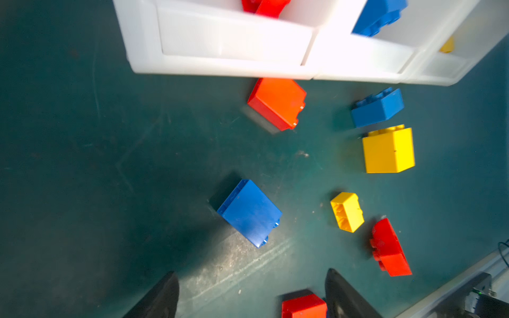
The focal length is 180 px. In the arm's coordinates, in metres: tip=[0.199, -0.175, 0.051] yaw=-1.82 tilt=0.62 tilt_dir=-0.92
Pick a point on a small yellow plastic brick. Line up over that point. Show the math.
Small yellow plastic brick: at (347, 210)
Going straight down, the gripper lands at: (224, 242)
Offset right in the image ≈ 0.114 m
Offset up in the image ≈ 0.017 m
Image right, in the arm's axes = (cos(yaw), sin(yaw)) = (cos(-1.82), sin(-1.82)) = (-0.247, -0.969)
Image up, in the arm's axes = (-sin(yaw), cos(yaw)) = (0.969, -0.247)
Move = offset right × image right + offset up × image up = 0.114 × (-0.247, -0.969) + 0.017 × (0.969, -0.247) = (-0.012, -0.115) m
Target = tip + move = (0.199, -0.175) + (-0.012, -0.115) = (0.187, -0.290) m
Length of the move = √((-0.012)² + (-0.115)²) = 0.116 m
Lined up already (within 0.02 m)? 0.116 ≥ 0.02, so no
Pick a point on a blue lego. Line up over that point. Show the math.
Blue lego: at (248, 210)
Going straight down, the gripper lands at: (224, 242)
Offset right in the image ≈ 0.012 m
Offset up in the image ≈ 0.025 m
Image right, in the arm's axes = (cos(yaw), sin(yaw)) = (cos(-1.82), sin(-1.82)) = (-0.247, -0.969)
Image up, in the arm's axes = (-sin(yaw), cos(yaw)) = (0.969, -0.247)
Move = offset right × image right + offset up × image up = 0.012 × (-0.247, -0.969) + 0.025 × (0.969, -0.247) = (0.021, -0.018) m
Target = tip + move = (0.199, -0.175) + (0.021, -0.018) = (0.220, -0.193) m
Length of the move = √(0.021² + (-0.018)²) = 0.028 m
Lined up already (within 0.02 m)? 0.028 ≥ 0.02, so no
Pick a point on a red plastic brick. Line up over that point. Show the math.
Red plastic brick: at (387, 253)
Going straight down, the gripper lands at: (224, 242)
Offset right in the image ≈ 0.169 m
Offset up in the image ≈ -0.029 m
Image right, in the arm's axes = (cos(yaw), sin(yaw)) = (cos(-1.82), sin(-1.82)) = (-0.247, -0.969)
Image up, in the arm's axes = (-sin(yaw), cos(yaw)) = (0.969, -0.247)
Move = offset right × image right + offset up × image up = 0.169 × (-0.247, -0.969) + (-0.029) × (0.969, -0.247) = (-0.070, -0.157) m
Target = tip + move = (0.199, -0.175) + (-0.070, -0.157) = (0.129, -0.332) m
Length of the move = √((-0.070)² + (-0.157)²) = 0.172 m
Lined up already (within 0.02 m)? 0.172 ≥ 0.02, so no
